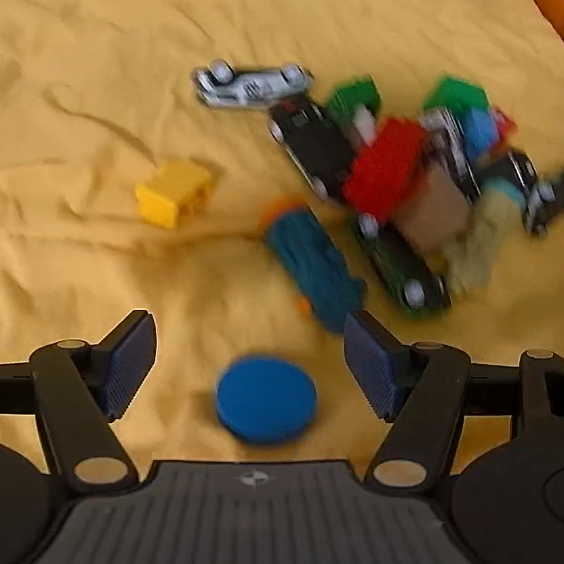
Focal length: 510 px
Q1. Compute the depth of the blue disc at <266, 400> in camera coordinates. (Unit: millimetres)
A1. Its depth is about 183 mm.

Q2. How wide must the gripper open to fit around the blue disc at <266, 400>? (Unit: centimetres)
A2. My estimate is 3.9 cm.

